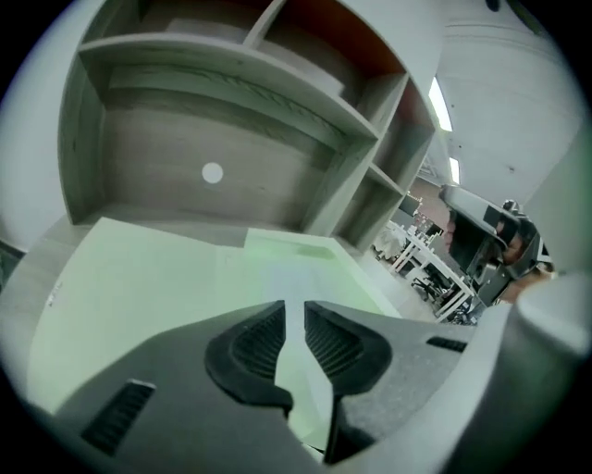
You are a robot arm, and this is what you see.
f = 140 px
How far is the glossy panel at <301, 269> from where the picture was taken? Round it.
0.30 m
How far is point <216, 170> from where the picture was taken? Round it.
0.29 m
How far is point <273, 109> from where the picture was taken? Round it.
0.25 m
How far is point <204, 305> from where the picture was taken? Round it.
0.16 m
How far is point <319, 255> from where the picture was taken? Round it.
0.34 m
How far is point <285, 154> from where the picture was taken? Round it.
0.33 m
